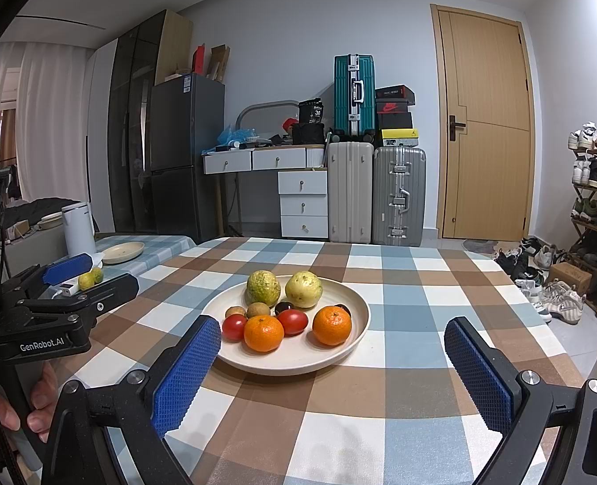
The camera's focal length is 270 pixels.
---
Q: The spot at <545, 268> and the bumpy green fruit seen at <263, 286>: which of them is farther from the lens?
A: spot at <545, 268>
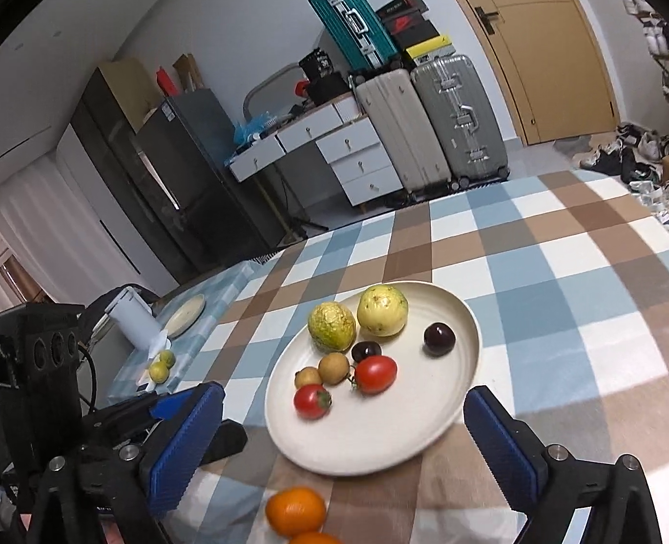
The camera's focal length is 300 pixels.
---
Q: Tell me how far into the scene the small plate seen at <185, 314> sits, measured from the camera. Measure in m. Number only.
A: 0.98
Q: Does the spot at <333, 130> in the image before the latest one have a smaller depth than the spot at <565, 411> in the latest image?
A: no
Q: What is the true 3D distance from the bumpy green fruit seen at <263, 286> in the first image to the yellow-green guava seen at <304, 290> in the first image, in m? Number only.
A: 0.06
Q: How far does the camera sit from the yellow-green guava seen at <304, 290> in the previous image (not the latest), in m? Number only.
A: 0.34
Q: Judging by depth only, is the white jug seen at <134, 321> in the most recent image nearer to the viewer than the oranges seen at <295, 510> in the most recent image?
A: no
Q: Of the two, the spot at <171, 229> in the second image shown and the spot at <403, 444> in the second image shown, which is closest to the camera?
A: spot at <403, 444> in the second image shown
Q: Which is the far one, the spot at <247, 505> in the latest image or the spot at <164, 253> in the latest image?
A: spot at <164, 253> in the latest image
